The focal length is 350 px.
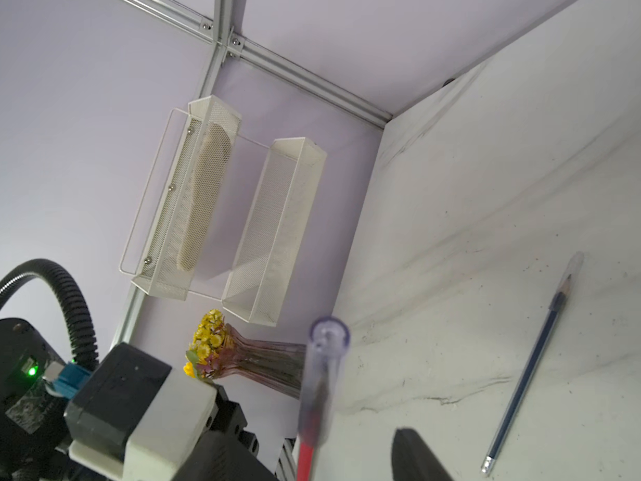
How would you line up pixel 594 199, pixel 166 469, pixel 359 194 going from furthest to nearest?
1. pixel 359 194
2. pixel 594 199
3. pixel 166 469

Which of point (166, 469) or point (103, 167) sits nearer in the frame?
point (166, 469)

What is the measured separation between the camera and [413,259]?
543 millimetres

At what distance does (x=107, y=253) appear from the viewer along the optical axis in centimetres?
65.7

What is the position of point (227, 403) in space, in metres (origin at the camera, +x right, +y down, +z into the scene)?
(-0.060, 0.097, 0.218)

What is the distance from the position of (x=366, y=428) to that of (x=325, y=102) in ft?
2.056

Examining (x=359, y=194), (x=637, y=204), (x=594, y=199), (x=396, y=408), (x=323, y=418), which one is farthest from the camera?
(x=359, y=194)

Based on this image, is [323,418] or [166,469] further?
[166,469]

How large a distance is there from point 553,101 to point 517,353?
0.253m

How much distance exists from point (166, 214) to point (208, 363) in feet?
0.913

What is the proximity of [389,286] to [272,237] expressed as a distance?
9.42 inches

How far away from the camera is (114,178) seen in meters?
0.662

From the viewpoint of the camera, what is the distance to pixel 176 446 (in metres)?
0.120

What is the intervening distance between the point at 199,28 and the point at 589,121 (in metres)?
0.677

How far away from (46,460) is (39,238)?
586 millimetres

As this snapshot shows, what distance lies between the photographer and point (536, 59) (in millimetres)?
434

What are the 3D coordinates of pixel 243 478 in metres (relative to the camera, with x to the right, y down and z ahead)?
(-0.040, 0.115, 0.177)

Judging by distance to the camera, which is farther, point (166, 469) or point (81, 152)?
point (81, 152)

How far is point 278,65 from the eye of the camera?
2.469 feet

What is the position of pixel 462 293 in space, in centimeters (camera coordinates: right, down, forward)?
(16.9, 5.9, 42.6)

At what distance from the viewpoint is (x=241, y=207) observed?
73.4 centimetres

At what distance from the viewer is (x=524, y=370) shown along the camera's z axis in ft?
1.040

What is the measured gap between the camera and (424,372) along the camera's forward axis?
0.441 meters
